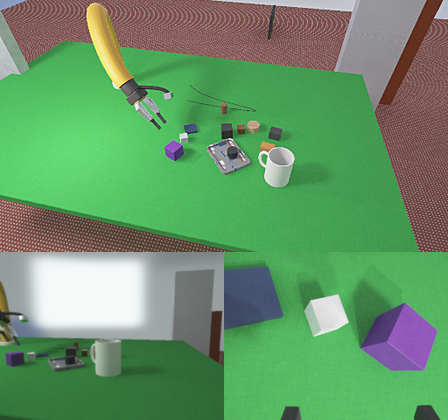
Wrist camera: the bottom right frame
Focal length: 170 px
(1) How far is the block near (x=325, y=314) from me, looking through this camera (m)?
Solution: Approx. 0.151 m.
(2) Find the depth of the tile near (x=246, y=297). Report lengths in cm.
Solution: Approx. 14.9 cm.
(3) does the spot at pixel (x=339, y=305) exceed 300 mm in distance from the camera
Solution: No.
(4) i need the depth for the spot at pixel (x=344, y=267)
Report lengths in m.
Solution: Approx. 0.204 m.
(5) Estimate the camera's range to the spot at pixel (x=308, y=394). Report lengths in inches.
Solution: Approx. 6.3 in.
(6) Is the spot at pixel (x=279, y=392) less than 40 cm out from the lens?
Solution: Yes.
